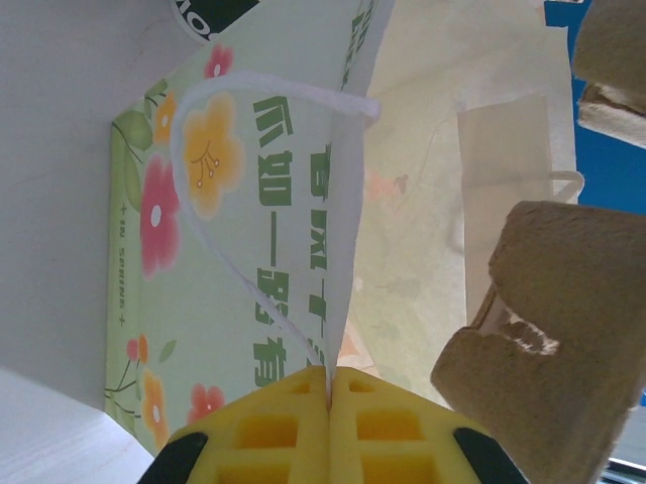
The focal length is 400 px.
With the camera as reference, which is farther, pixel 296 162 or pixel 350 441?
pixel 296 162

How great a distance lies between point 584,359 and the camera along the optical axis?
83 mm

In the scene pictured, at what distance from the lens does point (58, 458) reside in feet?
0.831

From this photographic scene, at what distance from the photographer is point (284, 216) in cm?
11.4

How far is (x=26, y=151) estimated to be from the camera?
0.820ft

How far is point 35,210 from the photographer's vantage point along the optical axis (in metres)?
0.252

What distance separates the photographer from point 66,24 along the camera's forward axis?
269mm

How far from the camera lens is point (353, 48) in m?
0.096

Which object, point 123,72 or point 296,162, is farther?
point 123,72

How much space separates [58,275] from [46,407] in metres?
0.084

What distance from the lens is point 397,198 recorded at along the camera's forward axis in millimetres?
288

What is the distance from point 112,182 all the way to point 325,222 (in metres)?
0.234

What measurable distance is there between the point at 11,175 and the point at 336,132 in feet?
0.809

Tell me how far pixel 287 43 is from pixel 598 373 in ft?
0.381

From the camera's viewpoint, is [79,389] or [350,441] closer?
[350,441]

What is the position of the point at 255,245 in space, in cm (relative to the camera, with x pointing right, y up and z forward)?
(-2.2, -0.1, 12.7)

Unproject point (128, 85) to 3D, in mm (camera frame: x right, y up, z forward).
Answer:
(-147, 118, 296)
